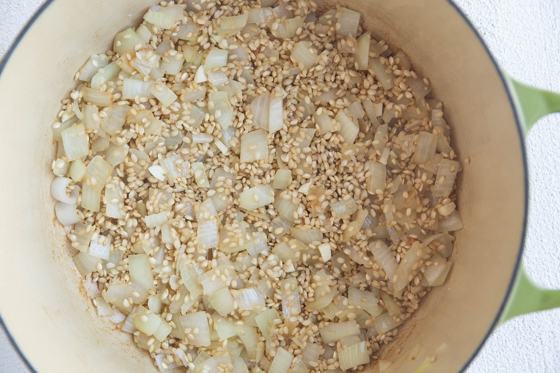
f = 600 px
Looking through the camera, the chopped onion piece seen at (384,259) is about 324mm away.
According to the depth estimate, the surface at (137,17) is 322mm from the camera.
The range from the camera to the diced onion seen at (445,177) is 315mm.
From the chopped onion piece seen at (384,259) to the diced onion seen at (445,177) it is 54mm.
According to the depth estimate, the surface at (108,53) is 326mm from the camera.
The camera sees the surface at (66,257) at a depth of 325mm.
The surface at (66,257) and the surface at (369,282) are 165mm apart.
